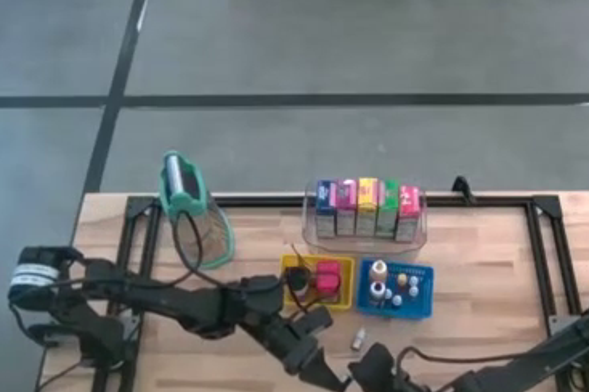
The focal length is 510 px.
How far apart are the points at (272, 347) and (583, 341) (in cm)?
43.9
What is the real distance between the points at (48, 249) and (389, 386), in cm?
51.3
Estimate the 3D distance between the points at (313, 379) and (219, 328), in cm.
16.4
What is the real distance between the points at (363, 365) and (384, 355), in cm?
3.2
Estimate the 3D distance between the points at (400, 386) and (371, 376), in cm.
6.2
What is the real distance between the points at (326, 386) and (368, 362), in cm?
10.7
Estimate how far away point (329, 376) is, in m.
0.78
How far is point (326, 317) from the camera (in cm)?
80.8
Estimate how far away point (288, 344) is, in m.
0.79
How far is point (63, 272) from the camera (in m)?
0.72
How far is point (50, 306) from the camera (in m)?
0.68
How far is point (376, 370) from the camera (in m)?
0.70
